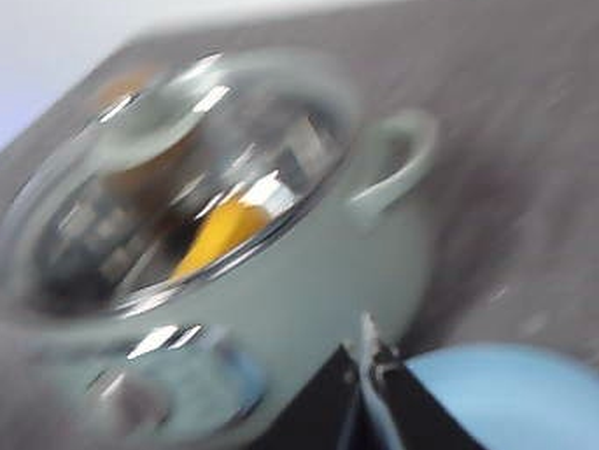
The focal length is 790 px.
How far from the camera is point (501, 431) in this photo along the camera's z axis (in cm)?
39.4

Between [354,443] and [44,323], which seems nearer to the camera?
[354,443]

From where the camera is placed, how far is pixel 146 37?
1.102 meters

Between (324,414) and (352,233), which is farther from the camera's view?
(352,233)

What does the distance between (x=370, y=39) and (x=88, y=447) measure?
49.0 centimetres

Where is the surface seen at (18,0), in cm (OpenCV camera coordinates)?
(-40.2, -32.4, 117.3)

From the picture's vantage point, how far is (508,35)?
0.696 m

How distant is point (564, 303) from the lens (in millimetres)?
444

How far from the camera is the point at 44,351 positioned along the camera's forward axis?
0.414m

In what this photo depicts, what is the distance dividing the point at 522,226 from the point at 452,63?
0.244 m

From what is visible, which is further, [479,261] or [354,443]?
[479,261]

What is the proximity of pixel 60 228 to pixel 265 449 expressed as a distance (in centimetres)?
43.8

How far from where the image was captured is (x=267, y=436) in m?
0.097

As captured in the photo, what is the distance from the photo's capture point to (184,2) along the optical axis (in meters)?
1.043

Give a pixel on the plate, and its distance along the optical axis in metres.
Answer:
[545,429], 0.384 metres

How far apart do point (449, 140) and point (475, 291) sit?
16.9 cm

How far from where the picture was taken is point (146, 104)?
43.2 cm

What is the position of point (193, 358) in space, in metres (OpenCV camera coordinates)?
(-0.050, 0.063, 0.382)
